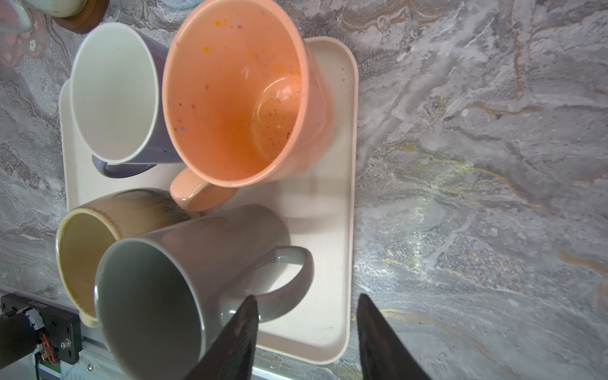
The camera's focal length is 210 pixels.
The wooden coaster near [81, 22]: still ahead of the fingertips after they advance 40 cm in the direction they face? No.
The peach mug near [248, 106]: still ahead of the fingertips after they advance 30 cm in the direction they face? No.
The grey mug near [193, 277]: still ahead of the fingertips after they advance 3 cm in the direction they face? No.
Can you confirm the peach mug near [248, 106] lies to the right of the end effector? No.
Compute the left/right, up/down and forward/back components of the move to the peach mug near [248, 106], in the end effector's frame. Left by 4.8 cm, up by 6.1 cm and forward by 13.6 cm.
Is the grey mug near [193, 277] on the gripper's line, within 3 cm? No.
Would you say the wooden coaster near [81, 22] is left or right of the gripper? left
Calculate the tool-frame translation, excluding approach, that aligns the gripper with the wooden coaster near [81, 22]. Left by 27.3 cm and up by 13.6 cm.
